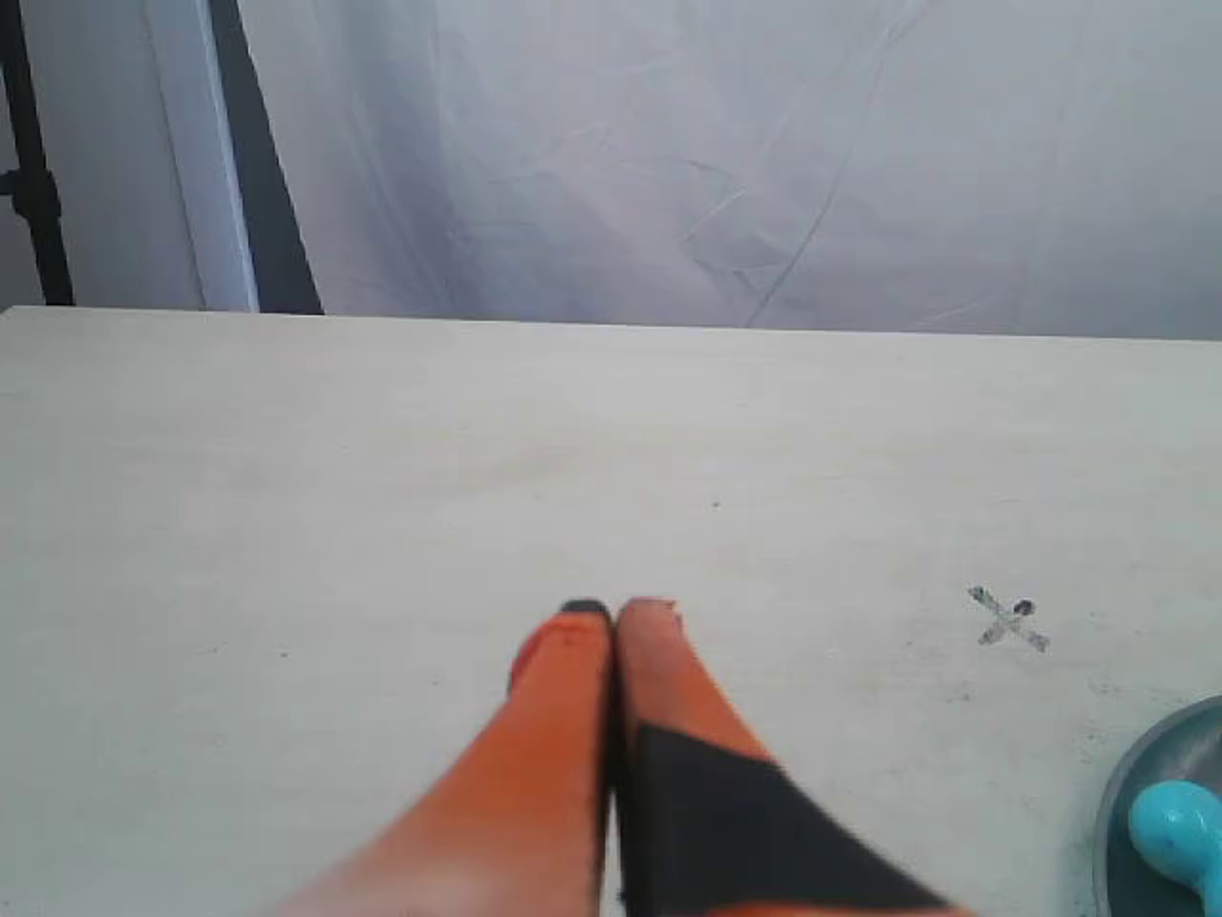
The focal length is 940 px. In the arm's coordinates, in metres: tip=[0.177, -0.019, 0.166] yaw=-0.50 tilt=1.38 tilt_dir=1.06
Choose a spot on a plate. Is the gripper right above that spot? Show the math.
Plate: at (1129, 784)
Where the gripper would land: below the picture
Offset right in the picture ≈ 0.186 m
Offset up in the picture ≈ 0.127 m
Picture right, in the arm's axes = (cos(yaw), sin(yaw)) = (cos(-0.50), sin(-0.50)) = (0.878, -0.479)
Picture up, in the arm's axes = (-sin(yaw), cos(yaw)) = (0.479, 0.878)
Move = offset right × picture right + offset up × picture up = 0.186 × (0.878, -0.479) + 0.127 × (0.479, 0.878) = (0.224, 0.022) m
Goal = tip + move = (0.177, -0.019) + (0.224, 0.022) = (0.401, 0.003) m
Length of the move = √(0.224² + 0.022²) = 0.225 m
Lined up (within 0.02 m)? 0.225 ≥ 0.02, so no
